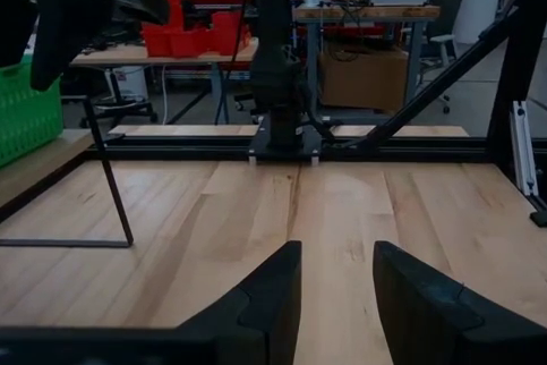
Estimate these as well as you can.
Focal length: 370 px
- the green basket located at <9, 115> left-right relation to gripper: Left.
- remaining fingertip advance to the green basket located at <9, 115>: 0.17 m.
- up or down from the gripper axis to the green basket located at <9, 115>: Up.
